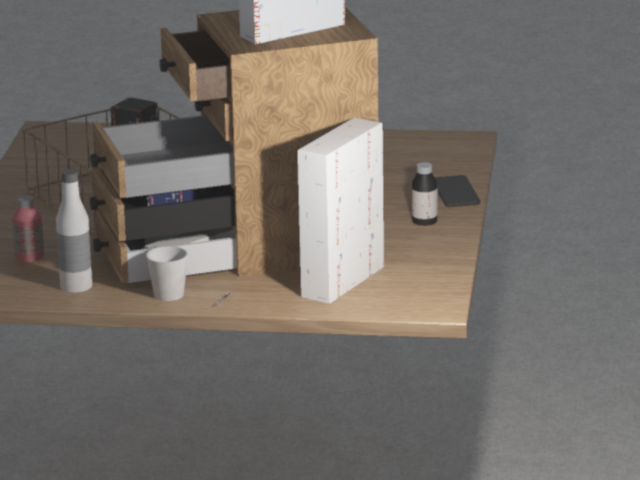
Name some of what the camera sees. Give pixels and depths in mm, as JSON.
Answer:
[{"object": "phone", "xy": [456, 191], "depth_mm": 5366}]

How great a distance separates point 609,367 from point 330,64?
1.52 m

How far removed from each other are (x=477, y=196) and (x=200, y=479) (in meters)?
0.89

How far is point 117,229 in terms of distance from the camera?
194.03 inches

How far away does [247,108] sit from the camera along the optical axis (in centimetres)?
488.5

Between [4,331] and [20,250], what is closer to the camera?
[20,250]

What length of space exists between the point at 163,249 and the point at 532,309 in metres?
1.70

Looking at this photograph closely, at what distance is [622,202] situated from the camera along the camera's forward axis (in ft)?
23.14

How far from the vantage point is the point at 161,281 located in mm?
4893

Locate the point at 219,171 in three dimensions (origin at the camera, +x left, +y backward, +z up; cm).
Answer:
(18.8, -493.6, 12.8)

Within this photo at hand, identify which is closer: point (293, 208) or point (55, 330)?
point (293, 208)

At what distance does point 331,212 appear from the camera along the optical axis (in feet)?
15.83

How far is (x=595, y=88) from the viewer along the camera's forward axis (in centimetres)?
789.1

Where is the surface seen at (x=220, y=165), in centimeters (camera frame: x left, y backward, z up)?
(18.6, -493.2, 13.9)

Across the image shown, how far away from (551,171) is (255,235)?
2416 mm

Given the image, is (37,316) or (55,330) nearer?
(37,316)

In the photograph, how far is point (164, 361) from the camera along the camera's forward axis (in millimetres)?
6199

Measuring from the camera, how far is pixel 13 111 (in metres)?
7.80
